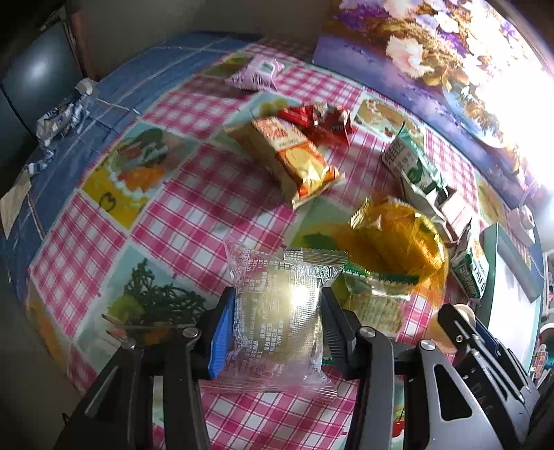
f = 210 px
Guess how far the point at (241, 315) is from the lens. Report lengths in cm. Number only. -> 9.9
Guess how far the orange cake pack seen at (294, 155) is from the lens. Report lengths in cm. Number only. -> 15.9
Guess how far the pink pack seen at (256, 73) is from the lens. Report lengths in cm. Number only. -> 20.6
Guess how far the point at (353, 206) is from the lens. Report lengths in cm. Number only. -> 19.1
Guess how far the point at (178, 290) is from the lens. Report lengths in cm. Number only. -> 15.1
